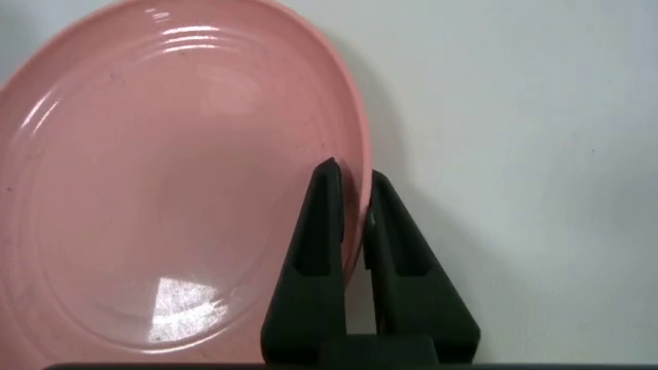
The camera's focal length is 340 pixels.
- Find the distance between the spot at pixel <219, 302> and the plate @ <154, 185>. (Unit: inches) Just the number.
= 2.3
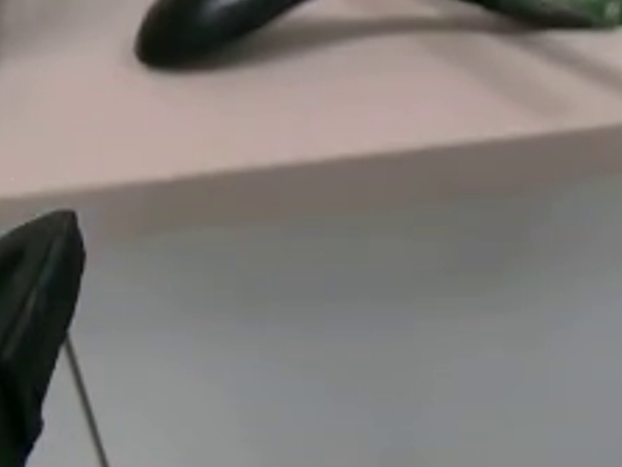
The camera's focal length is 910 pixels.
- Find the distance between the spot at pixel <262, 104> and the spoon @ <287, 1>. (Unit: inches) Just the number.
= 1.6
